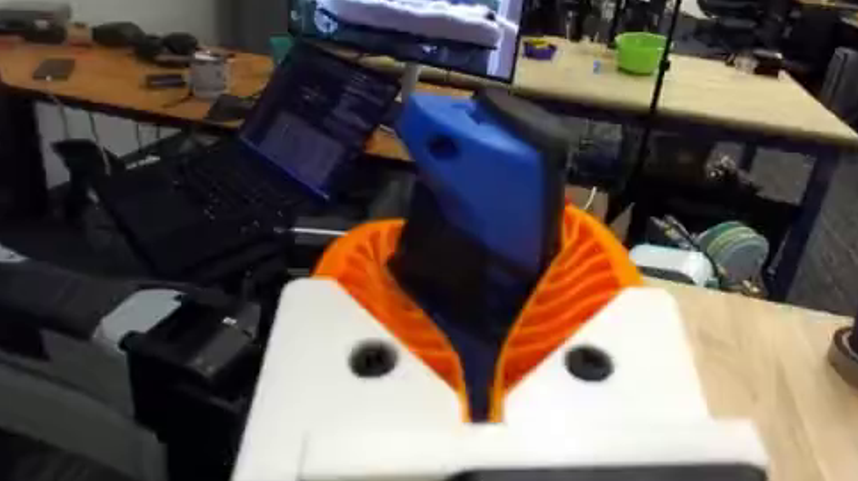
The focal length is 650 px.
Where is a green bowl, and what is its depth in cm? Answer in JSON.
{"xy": [638, 45], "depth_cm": 259.6}
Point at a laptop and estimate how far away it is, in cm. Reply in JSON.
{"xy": [215, 199], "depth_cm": 94.3}
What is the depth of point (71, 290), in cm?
39.8
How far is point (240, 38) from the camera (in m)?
3.56
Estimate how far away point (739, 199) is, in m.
2.11
